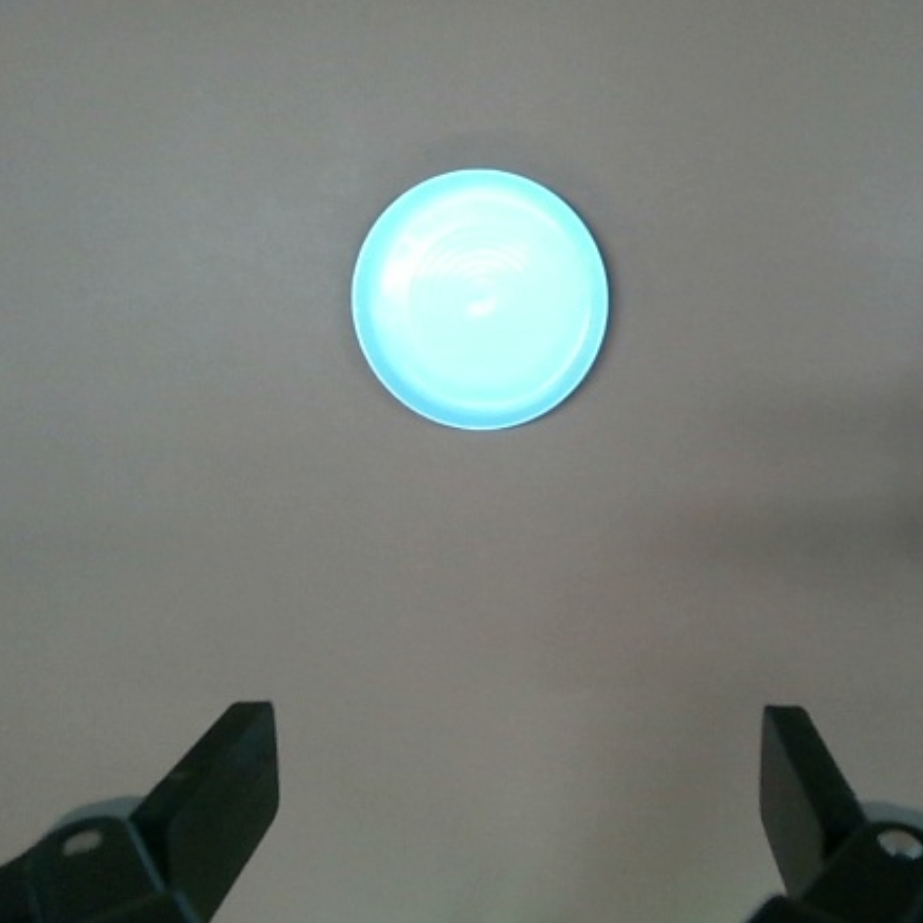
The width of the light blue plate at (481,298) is 18.4 centimetres.
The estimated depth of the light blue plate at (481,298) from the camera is 60.3 centimetres.
